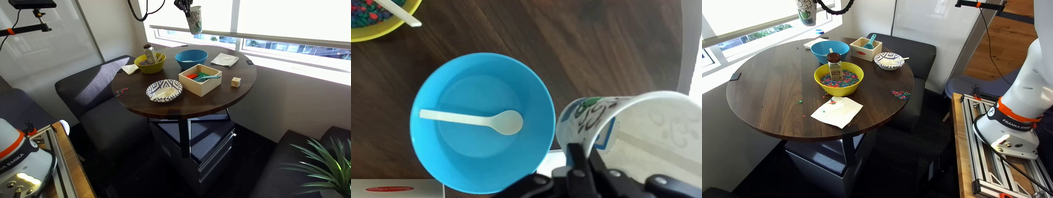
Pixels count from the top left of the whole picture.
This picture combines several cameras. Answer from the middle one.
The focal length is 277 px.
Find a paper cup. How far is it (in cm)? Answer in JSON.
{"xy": [584, 115], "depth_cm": 19.1}
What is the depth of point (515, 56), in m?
0.39
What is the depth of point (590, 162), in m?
0.14
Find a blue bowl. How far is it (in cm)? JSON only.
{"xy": [482, 169], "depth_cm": 39.2}
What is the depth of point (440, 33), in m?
0.35
